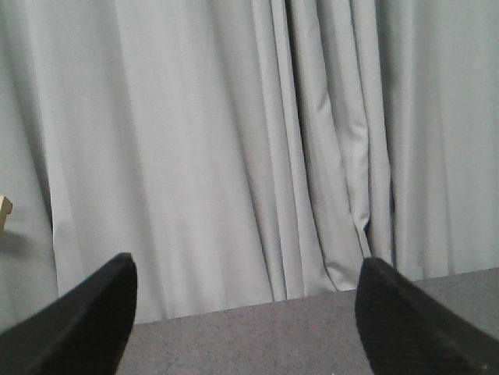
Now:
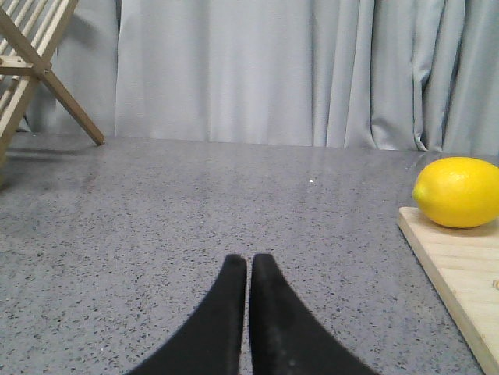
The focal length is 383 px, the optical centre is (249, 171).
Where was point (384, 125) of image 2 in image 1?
[338, 267]
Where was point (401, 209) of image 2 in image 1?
out of view
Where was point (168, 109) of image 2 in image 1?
hidden
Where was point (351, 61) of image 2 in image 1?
[294, 220]
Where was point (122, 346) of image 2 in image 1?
out of view
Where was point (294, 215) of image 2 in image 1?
out of view
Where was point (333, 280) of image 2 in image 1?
out of view
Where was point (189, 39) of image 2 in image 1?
[129, 227]
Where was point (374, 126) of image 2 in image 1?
[329, 268]
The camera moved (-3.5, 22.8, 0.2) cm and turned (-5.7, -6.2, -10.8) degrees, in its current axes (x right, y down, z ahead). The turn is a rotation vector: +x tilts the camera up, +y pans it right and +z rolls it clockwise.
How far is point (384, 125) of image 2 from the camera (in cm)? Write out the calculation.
Same point in image 1: (338, 267)
Lens distortion: small
With the camera's turn undone = (338, 267) rotated by (5.7, 6.2, 10.8) degrees = (364, 249)
Disparity in y = 249 - 125 = 124 px
Pixels from centre = 249 - 171 = 78 px
Depth = (focal length · move down - pixels from centre · move ahead) / disparity = (383 · 22.8 - 78 · 0.2) / 124 = (8732.4 - 15.6) / 124 = 8716.8 / 124 = 70.3 cm
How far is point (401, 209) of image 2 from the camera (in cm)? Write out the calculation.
Same point in image 1: out of view, so can't triangulate
Depth by eye ≈ 40.1 cm
